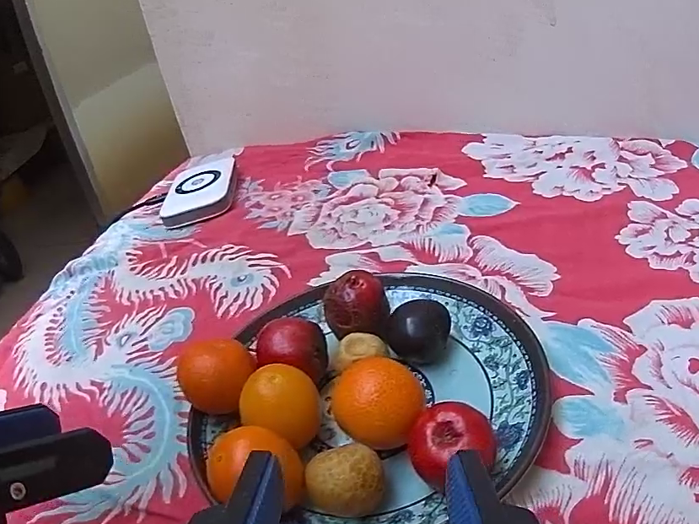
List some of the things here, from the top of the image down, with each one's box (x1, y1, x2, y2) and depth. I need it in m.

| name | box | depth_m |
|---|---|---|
| white electronic device | [159, 156, 237, 228] | 0.394 |
| dark purple plum | [384, 299, 451, 365] | 0.214 |
| brown potato | [331, 332, 389, 374] | 0.211 |
| orange fruit | [177, 338, 255, 414] | 0.198 |
| orange fruit | [331, 357, 425, 451] | 0.177 |
| orange fruit | [239, 363, 320, 449] | 0.185 |
| orange fruit | [206, 425, 304, 509] | 0.162 |
| brown potato | [304, 443, 385, 517] | 0.161 |

